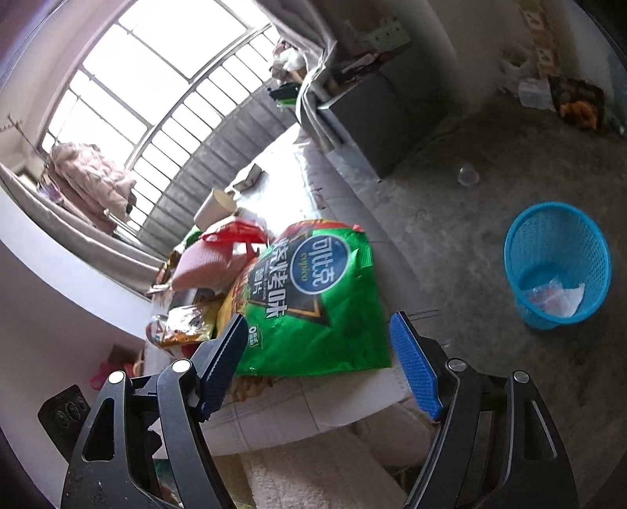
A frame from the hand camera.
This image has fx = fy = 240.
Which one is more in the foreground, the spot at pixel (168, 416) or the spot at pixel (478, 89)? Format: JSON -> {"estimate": "spot at pixel (168, 416)"}
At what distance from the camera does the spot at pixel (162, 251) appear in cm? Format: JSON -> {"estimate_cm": 205.9}
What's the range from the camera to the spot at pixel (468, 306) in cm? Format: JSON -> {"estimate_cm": 52.8}
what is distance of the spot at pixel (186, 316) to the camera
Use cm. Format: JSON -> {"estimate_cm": 28.1}
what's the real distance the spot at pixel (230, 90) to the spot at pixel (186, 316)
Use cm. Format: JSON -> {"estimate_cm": 198.7}
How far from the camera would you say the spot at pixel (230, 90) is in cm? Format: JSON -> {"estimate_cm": 152.3}
